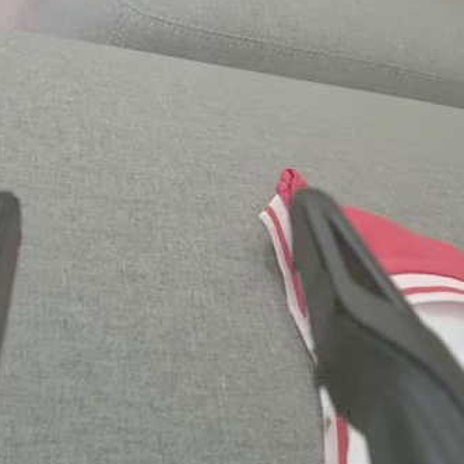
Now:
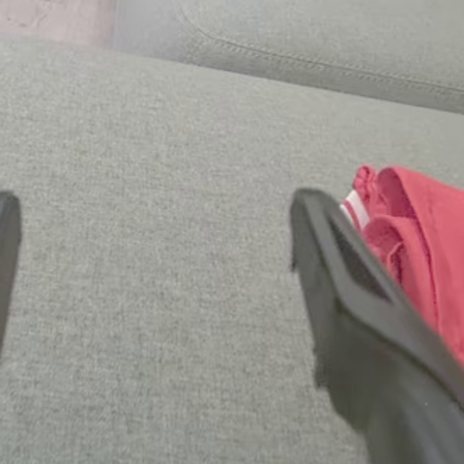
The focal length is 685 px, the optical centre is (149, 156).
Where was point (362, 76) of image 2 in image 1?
[292, 52]
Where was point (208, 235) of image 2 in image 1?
[119, 249]
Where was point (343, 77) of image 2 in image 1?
[273, 54]
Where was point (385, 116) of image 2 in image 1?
[311, 103]
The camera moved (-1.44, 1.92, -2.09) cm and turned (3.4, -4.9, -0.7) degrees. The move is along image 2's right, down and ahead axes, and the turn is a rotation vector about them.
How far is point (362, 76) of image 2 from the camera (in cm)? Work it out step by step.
In image 1: (292, 52)
Lens distortion: small
With the camera's turn undone = (292, 52) rotated by (-3.4, 4.9, 0.7) degrees = (354, 94)
Parallax in y = 94 - 76 = 18 px
Pixels from centre = 94 - 156 = -62 px
Depth = (focal length · move down - pixels from centre · move ahead) / parallax = (685 · 1.92 - (-62) · (-2.09)) / 18 = (1315.2 - 129.58) / 18 = 1185.62 / 18 = 65.9 cm
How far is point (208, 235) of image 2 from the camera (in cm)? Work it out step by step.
In image 1: (119, 249)
Lens distortion: small
With the camera's turn undone = (119, 249) rotated by (-3.4, 4.9, 0.7) degrees = (176, 291)
Parallax in y = 291 - 235 = 56 px
Pixels from centre = 291 - 156 = 135 px
Depth = (focal length · move down - pixels from centre · move ahead) / parallax = (685 · 1.92 - 135 · (-2.09)) / 56 = (1315.2 - (-282.15)) / 56 = 1597.35 / 56 = 28.5 cm
